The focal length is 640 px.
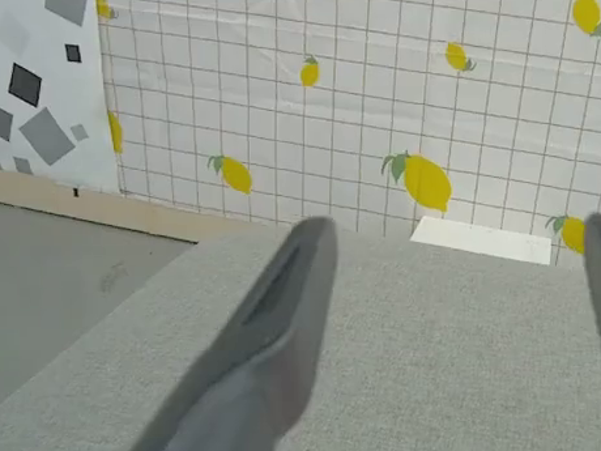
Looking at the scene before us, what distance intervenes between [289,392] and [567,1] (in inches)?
34.33

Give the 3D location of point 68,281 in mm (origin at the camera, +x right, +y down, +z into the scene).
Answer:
(-374, 88, 1145)

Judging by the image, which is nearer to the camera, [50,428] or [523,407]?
[523,407]

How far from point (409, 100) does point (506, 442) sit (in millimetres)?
712

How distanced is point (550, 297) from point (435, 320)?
9.6 cm

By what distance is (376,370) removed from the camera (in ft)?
1.22

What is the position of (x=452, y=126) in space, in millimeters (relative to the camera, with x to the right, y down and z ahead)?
(230, -155, 948)

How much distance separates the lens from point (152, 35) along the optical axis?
3.526ft

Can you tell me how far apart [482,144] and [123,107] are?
0.62 meters

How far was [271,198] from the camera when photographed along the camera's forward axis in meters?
1.13

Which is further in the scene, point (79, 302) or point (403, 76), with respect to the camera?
point (79, 302)

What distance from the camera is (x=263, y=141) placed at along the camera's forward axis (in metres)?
1.09

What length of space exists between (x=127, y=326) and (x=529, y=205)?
0.69 metres

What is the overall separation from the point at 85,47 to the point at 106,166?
0.21 m

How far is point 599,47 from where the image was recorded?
2.680ft

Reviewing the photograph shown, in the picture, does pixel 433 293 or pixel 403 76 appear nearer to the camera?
pixel 433 293

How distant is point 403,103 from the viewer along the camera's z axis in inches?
37.93

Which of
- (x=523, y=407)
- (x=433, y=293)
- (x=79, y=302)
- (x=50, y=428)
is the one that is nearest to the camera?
(x=523, y=407)

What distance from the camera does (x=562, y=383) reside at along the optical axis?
1.145ft

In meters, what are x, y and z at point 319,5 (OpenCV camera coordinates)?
(0.027, -0.331, 0.947)

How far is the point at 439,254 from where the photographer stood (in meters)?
0.51

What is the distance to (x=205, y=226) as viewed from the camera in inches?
47.10

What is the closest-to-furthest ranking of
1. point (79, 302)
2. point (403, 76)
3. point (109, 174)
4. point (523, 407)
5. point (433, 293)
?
point (523, 407)
point (433, 293)
point (403, 76)
point (79, 302)
point (109, 174)
